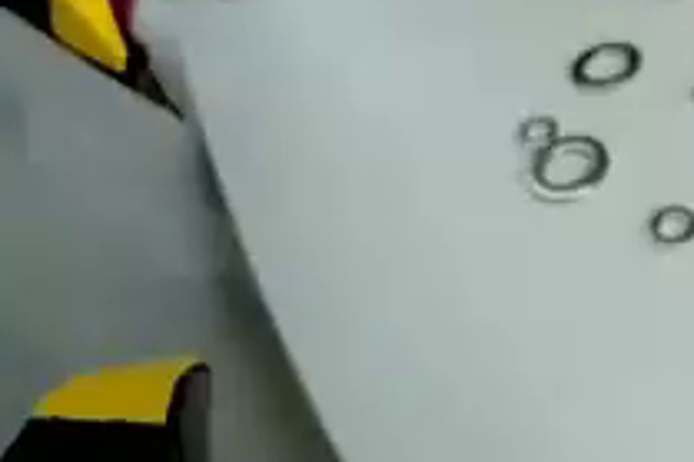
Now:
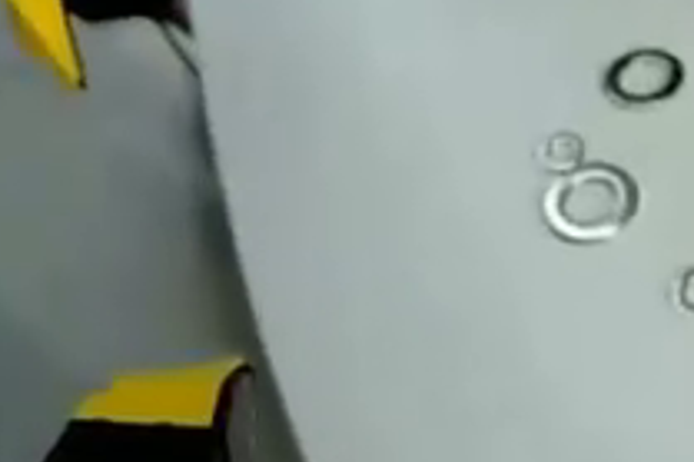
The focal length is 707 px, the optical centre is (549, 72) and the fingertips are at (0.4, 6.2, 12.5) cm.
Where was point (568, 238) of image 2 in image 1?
[549, 200]
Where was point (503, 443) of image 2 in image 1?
[503, 377]
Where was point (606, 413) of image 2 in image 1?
[595, 339]
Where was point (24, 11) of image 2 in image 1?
[74, 3]
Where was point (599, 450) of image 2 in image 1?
[592, 371]
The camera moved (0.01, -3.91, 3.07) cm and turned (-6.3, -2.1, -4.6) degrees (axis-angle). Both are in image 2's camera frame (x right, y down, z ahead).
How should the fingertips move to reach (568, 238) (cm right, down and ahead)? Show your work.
Same point in image 1: (549, 200)
Lens distortion: small
Without the rotation = (549, 200) rotated by (6.3, 2.1, 4.6) degrees = (568, 122)
Disparity in y = 122 - 238 = -116 px
Pixels from centre = 122 - 72 = 50 px
Depth = (focal length * move down - pixels from centre * move ahead) / disparity = (707 * (-3.91) - 50 * 3.07) / (-116) = (-2764.37 - 153.5) / (-116) = -2917.87 / (-116) = 25.2 cm
Right of the camera = (x - centre x) * depth / focal length = (568 - 549) * 25.2 / 707 = 0.7 cm
Down from the camera = (y - centre y) * depth / focal length = (238 - 72) * 25.2 / 707 = 5.9 cm
From the fingertips = (right, down, depth) - fingertips = (0.7, 5.9, 25.2) - (0.4, 6.2, 12.5) = (0.3, -0.3, 12.7) cm
Between the fingers? no
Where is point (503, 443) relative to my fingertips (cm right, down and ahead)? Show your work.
Same point in image 1: (503, 377)
Lens distortion: too large to triangulate
Depth by eye ~ 19.6 cm
Right of the camera ~ -1.4 cm
Down from the camera ~ 11.4 cm
From the fingertips = (right, down, depth) - fingertips = (-1.4, 11.4, 19.6) - (0.4, 6.2, 12.5) = (-1.8, 5.2, 7.1) cm
Between the fingers? no
